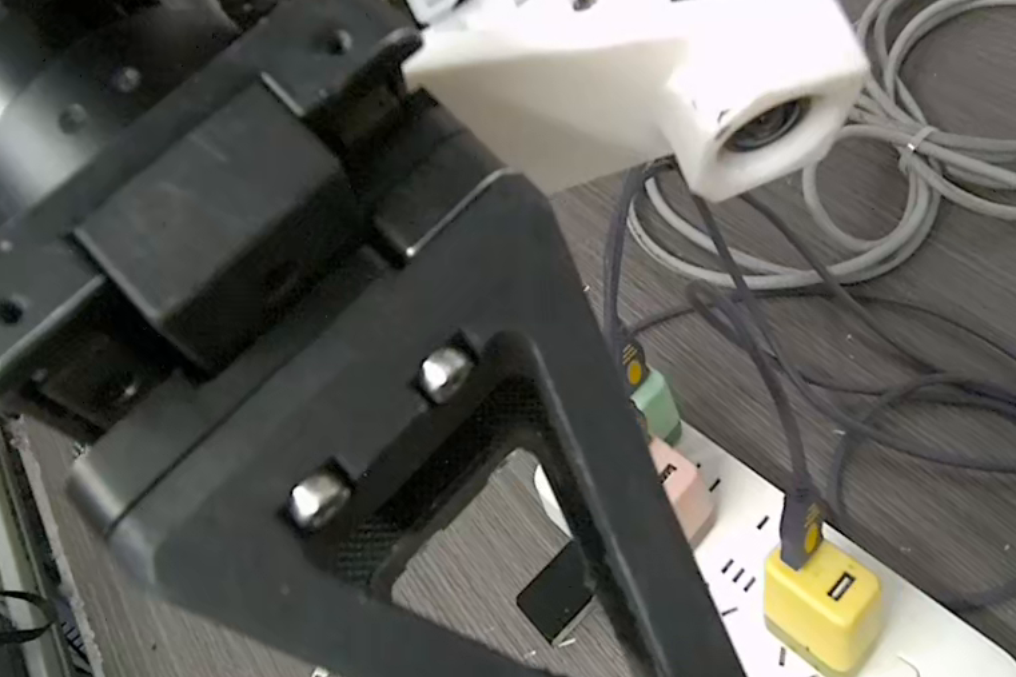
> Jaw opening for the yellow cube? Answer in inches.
1.9 inches
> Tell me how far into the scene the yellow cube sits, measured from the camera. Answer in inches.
12.6 inches
